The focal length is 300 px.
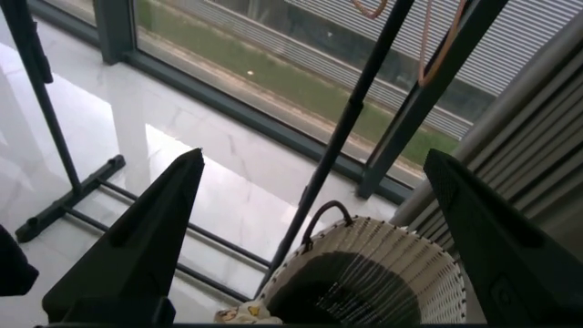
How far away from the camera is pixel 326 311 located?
844 mm

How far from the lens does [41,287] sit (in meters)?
0.805
